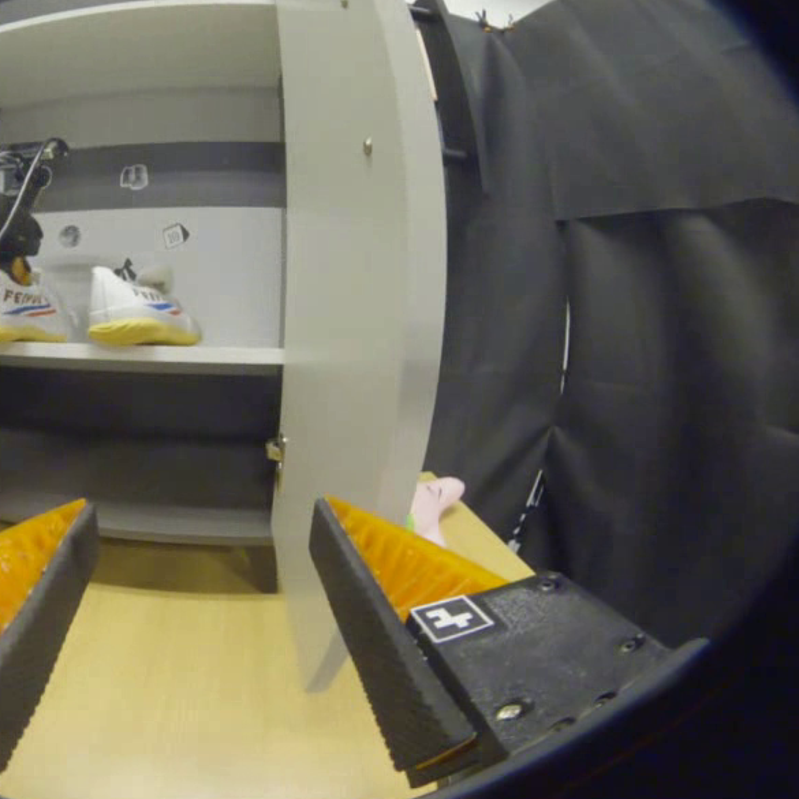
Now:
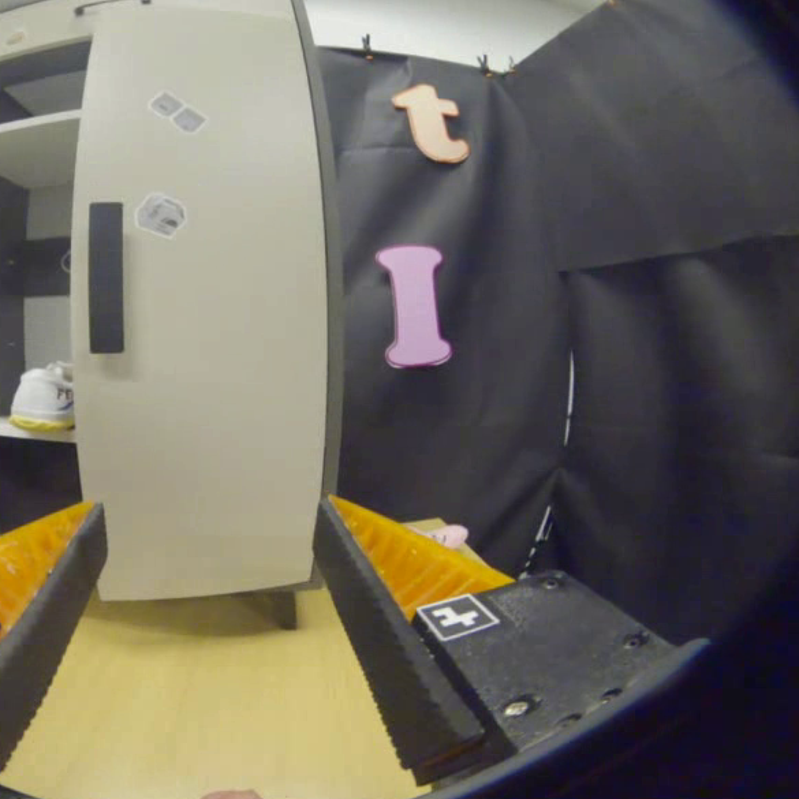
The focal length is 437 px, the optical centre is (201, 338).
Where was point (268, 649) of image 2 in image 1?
[246, 612]
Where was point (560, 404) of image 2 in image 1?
[555, 358]
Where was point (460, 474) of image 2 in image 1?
[452, 425]
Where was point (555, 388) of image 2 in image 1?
[550, 342]
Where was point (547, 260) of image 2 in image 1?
[544, 209]
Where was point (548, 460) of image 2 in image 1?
[542, 417]
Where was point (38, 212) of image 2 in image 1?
[7, 133]
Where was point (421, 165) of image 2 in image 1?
hidden
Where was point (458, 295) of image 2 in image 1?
[451, 236]
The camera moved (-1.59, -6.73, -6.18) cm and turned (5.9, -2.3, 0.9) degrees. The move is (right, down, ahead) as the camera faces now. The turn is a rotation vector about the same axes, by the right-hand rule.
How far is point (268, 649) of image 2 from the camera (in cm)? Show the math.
Match in image 1: (246, 612)
Lens distortion: too large to triangulate
Depth ≈ 42.9 cm
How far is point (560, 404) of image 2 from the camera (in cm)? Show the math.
Match in image 1: (555, 358)
Lens distortion: too large to triangulate
Depth ≈ 85.8 cm
